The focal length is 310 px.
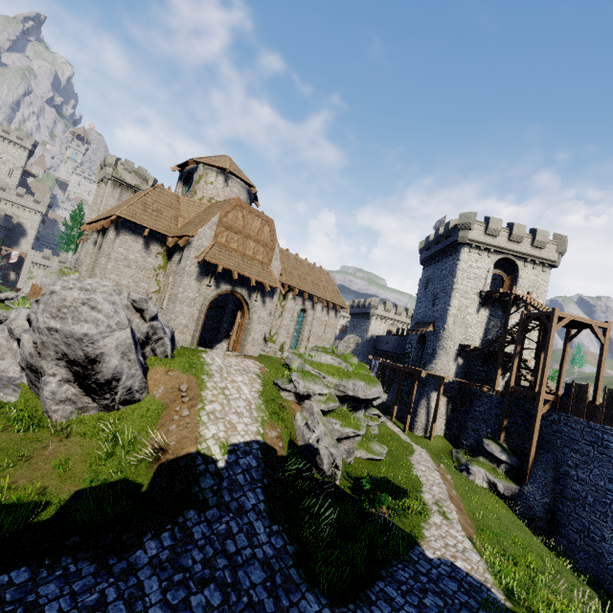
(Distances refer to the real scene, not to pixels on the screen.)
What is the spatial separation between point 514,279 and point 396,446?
75.1ft

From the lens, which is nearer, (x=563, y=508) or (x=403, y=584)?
(x=403, y=584)

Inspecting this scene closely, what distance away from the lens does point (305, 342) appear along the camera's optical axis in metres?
28.4

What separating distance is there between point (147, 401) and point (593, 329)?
28332mm

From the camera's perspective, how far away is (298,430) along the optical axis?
1410 cm

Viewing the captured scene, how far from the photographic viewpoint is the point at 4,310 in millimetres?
17719

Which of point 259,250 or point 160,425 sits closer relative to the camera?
point 160,425

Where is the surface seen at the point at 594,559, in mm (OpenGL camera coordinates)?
(15436, -13587, -16438)

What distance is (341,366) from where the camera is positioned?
753 inches

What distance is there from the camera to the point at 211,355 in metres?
16.4

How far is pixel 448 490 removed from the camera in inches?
661

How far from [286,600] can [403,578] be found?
4138mm

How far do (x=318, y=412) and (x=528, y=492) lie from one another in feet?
54.0

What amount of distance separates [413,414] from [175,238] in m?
27.2

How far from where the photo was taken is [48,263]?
227 ft

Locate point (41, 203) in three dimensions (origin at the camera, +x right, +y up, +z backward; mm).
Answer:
(-62158, 24167, -71938)

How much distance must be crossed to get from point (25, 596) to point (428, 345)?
34133 millimetres

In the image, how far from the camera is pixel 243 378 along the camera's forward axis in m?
15.2

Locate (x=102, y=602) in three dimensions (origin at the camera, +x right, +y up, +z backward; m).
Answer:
(-3.88, -5.65, -5.84)

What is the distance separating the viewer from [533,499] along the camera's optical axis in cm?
1956

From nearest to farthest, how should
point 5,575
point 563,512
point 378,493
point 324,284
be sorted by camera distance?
point 5,575
point 378,493
point 563,512
point 324,284

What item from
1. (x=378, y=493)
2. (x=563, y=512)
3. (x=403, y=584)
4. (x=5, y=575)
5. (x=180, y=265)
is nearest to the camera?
(x=5, y=575)
